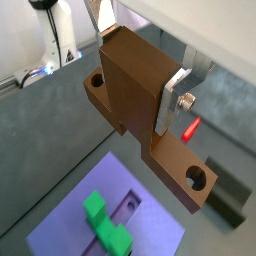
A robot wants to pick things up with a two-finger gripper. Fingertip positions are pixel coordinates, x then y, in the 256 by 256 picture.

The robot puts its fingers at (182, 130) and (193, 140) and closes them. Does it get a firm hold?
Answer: Yes

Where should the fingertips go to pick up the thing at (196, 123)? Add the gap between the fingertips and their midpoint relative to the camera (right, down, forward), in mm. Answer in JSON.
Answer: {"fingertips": [[186, 126], [196, 135]], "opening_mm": 41, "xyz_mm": [236, 5, 555]}

